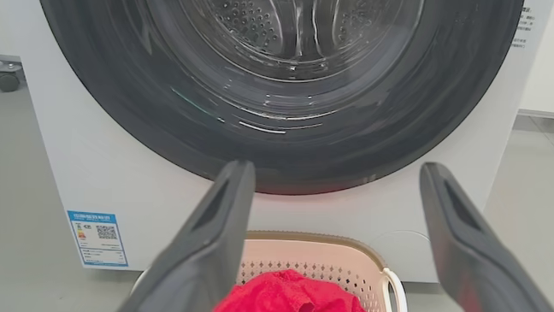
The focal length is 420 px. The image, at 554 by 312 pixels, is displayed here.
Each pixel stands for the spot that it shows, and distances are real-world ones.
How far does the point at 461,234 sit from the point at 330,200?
18.96 inches

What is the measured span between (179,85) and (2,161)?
2.130 ft

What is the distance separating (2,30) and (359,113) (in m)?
1.05

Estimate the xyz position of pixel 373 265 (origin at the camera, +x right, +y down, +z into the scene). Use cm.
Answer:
(12.0, 13.6, 52.8)

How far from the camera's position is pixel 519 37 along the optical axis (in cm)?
40.5

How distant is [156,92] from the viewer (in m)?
0.48

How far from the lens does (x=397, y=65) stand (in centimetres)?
44.7

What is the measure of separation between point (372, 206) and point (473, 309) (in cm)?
49.5

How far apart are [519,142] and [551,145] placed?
0.09 meters

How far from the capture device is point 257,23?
48.5cm

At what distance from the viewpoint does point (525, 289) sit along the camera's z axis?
65mm

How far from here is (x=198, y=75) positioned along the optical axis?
49.4 centimetres

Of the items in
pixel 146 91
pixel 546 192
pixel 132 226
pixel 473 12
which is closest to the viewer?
pixel 473 12

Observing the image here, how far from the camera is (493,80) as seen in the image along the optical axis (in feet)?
1.30

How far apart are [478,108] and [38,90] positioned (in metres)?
0.51

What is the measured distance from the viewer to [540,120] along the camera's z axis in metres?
1.19

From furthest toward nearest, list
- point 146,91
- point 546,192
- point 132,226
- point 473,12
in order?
1. point 546,192
2. point 132,226
3. point 146,91
4. point 473,12

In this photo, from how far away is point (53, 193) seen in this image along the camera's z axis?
86.1 centimetres

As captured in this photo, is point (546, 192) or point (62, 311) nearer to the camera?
point (62, 311)

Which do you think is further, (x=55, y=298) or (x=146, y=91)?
(x=55, y=298)

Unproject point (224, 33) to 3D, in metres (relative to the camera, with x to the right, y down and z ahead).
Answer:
(-0.061, -0.143, 0.497)

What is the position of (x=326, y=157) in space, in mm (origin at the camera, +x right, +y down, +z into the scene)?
(57, 3, 479)

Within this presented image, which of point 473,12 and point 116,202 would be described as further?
point 116,202
